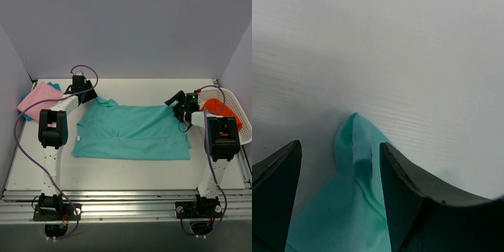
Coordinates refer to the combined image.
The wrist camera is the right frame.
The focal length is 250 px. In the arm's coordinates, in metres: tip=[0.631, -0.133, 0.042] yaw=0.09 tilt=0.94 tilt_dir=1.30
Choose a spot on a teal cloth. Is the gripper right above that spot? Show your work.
Teal cloth: at (357, 152)
Going straight down, the gripper lands at: (330, 142)
Offset right in the image ≈ 0.014 m
Offset up in the image ≈ -0.006 m
Image right, in the arm's axes = (cos(yaw), sin(yaw)) = (cos(0.09), sin(0.09)) = (0.996, 0.090)
Image up, in the arm's axes = (-sin(yaw), cos(yaw)) = (-0.090, 0.996)
Move = offset right × image right + offset up × image up = 0.014 × (0.996, 0.090) + (-0.006) × (-0.090, 0.996) = (0.014, -0.005) m
Goal = tip + move = (0.631, -0.133) + (0.014, -0.005) = (0.645, -0.138) m
Distance to move = √(0.014² + (-0.005)²) = 0.015 m
Lined up (within 0.02 m)? 0.015 < 0.02, so yes
